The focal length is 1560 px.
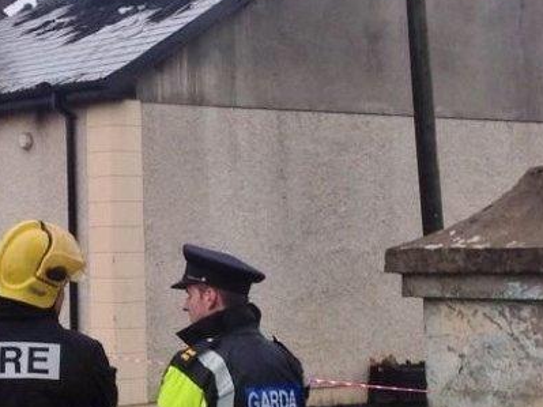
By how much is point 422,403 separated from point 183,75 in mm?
4999

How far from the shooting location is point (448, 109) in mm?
20741

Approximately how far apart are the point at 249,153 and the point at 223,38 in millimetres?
1362

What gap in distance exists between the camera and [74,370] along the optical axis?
4384mm

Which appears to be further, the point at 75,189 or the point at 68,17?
the point at 68,17

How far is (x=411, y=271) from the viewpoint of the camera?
512 centimetres

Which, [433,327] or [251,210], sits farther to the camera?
[251,210]

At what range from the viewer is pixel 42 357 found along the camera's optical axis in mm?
4382

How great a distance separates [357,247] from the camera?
19164 mm

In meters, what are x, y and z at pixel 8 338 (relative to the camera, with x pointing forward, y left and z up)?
(4.43, 0.75, -0.38)

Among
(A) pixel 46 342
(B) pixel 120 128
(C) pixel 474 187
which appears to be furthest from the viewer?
(C) pixel 474 187

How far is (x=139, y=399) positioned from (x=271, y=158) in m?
3.42

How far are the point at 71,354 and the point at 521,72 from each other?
59.3ft

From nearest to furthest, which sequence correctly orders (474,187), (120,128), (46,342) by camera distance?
(46,342)
(120,128)
(474,187)

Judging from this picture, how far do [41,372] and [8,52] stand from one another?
649 inches

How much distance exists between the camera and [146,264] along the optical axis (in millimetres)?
16863

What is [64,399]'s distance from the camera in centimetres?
436

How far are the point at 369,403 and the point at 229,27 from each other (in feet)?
15.8

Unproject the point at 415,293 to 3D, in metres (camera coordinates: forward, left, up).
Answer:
(5.15, -0.47, -0.29)

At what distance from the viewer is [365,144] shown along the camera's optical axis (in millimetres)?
19438

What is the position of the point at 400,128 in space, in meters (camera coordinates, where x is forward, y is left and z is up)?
(19.94, -1.64, 0.95)

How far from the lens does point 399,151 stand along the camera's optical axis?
1987 centimetres

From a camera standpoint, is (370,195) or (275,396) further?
(370,195)
